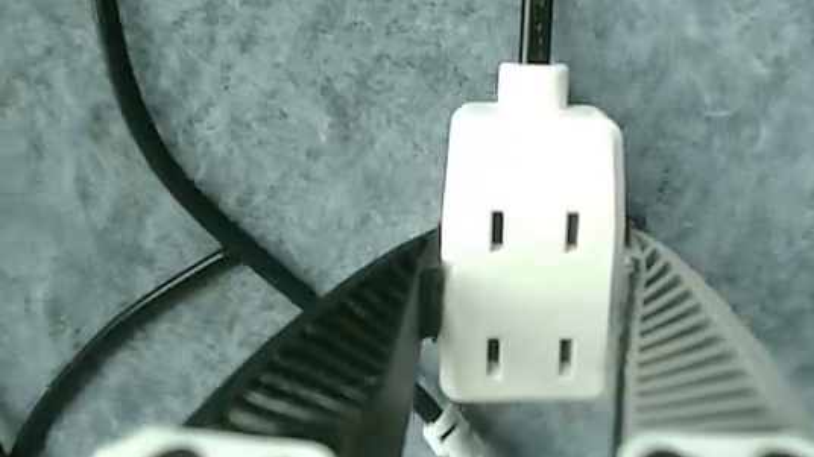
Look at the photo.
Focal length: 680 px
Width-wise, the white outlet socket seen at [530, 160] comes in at 3.0 centimeters.
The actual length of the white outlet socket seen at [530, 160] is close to 5.7 centimeters.
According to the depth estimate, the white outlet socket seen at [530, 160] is 11.1 centimeters from the camera.
